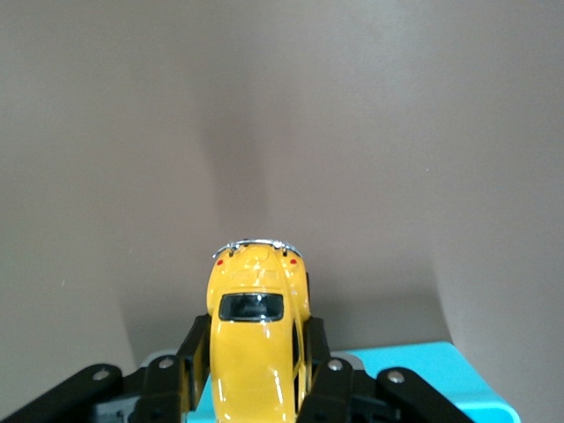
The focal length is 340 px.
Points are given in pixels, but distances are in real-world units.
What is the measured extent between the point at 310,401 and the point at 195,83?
0.31 metres

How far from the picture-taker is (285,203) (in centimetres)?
33.4

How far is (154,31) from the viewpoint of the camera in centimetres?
32.8

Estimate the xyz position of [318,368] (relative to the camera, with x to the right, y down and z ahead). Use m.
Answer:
(0.012, 0.053, 0.116)

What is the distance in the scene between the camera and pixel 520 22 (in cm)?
28.5

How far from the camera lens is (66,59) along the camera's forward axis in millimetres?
345

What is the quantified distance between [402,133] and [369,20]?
0.341ft

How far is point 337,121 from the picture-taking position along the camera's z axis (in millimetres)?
317

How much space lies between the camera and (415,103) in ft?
1.00

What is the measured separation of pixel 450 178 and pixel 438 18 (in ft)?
0.46

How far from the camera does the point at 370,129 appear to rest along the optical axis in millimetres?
314

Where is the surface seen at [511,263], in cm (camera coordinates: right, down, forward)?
(21.1, 4.6, 31.3)

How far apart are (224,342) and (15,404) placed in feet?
1.48

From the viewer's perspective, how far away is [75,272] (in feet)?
1.24

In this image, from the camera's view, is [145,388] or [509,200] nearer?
[145,388]

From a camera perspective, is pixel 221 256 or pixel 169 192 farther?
pixel 169 192

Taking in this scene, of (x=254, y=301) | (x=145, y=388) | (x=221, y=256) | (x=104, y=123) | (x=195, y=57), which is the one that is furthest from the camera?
(x=104, y=123)

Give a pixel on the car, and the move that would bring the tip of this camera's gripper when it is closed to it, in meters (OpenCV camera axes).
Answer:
(256,339), offset (0.000, -0.009, -0.027)

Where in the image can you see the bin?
(422, 374)
